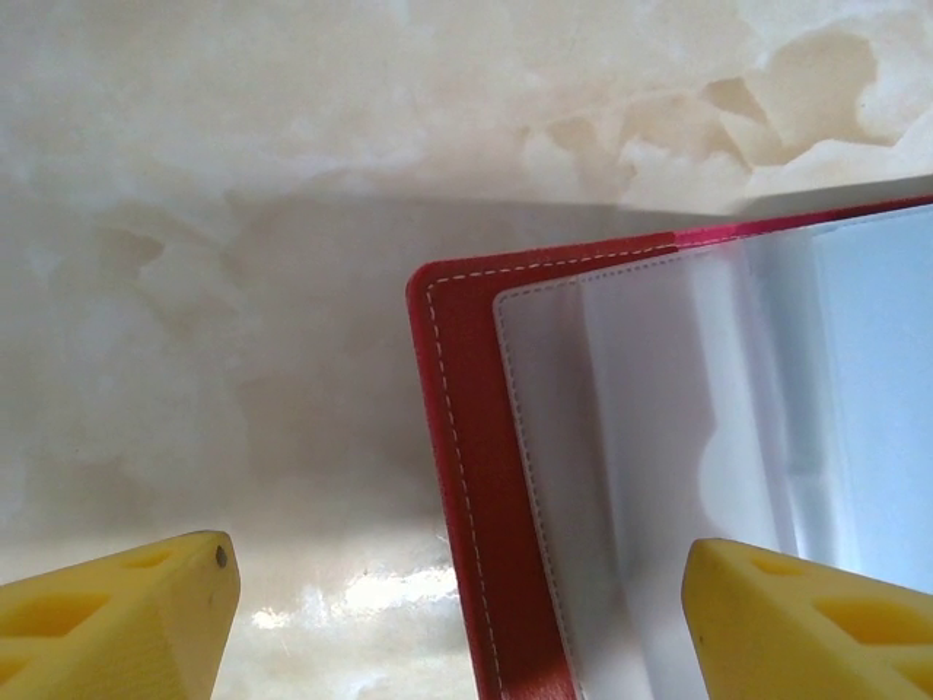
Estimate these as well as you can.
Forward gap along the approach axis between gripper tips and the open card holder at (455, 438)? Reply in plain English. The approach-axis offset between the TCP and the open card holder at (455, 438) is 1.2 in.
